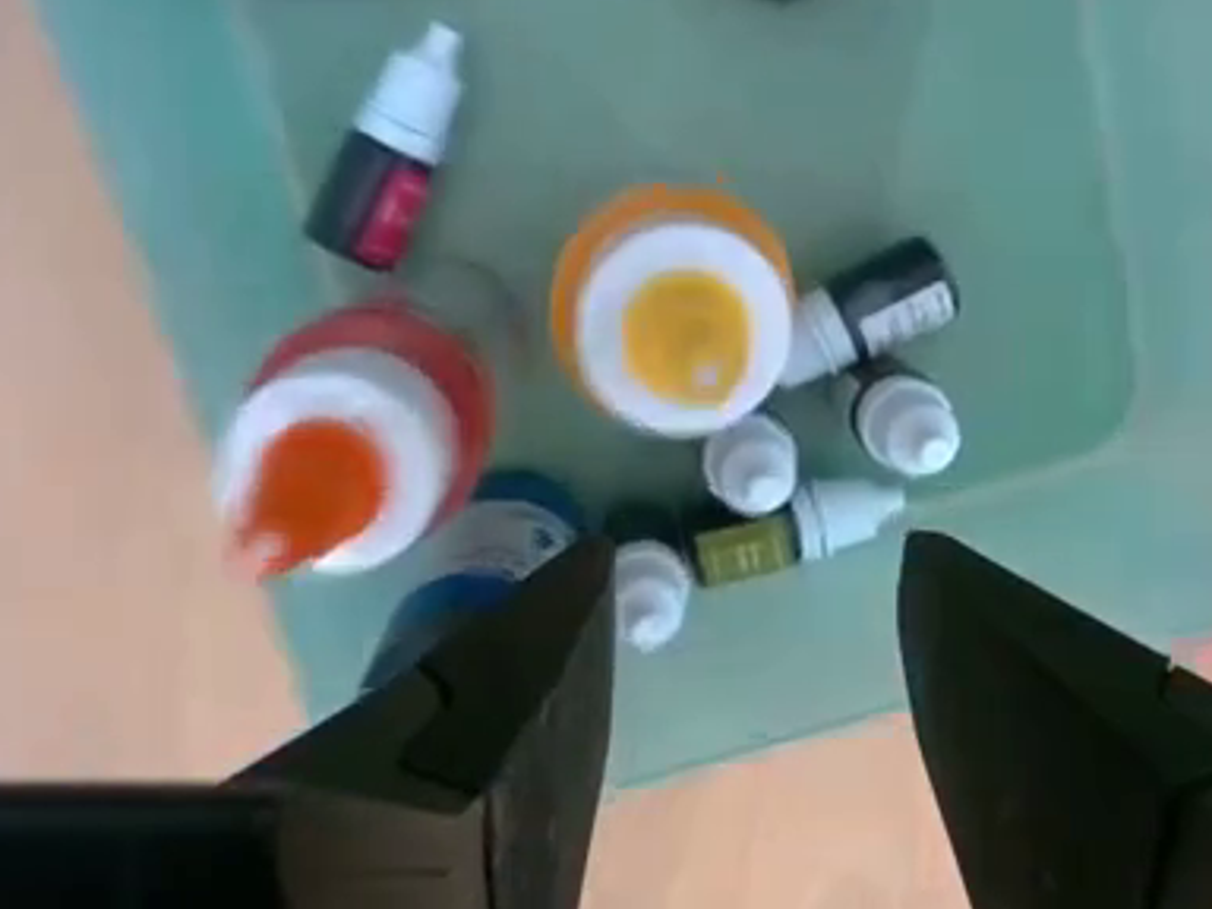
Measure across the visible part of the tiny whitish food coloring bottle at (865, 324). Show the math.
Physical span ≈ 1.8 cm
Edge pixels: (840, 275), (880, 354)
Apparent span = √((880 − 840)² + (354 − 275)²) = 89 px
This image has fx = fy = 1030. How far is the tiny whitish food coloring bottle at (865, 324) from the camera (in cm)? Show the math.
Depth = focal length × physical span / apparent span = 1030 × 1.8 / 89 = 20.8 cm
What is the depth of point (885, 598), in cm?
23.8
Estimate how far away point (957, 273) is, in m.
0.221
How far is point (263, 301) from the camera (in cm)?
21.3
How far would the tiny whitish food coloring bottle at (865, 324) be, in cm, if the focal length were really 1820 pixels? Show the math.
Depth = focal length × physical span / apparent span = 1820 × 1.8 / 89 = 36.8 cm
